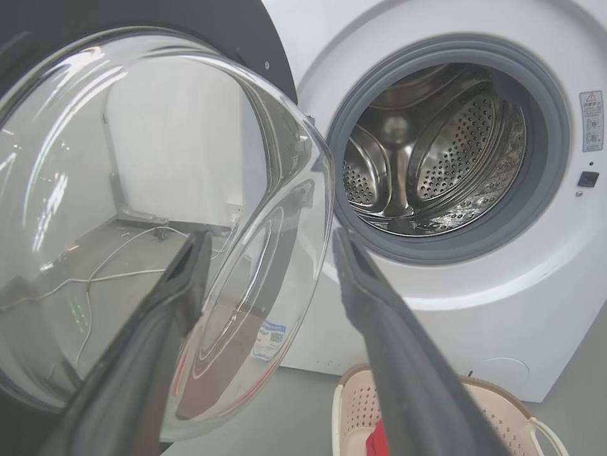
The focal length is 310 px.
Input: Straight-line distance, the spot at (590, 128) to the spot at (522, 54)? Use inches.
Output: 5.7
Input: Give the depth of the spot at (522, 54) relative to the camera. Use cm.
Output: 39.8
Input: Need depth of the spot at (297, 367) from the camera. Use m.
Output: 0.685
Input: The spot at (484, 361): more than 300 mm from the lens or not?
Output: yes
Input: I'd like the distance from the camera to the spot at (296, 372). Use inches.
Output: 28.2
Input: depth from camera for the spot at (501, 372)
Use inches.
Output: 24.6
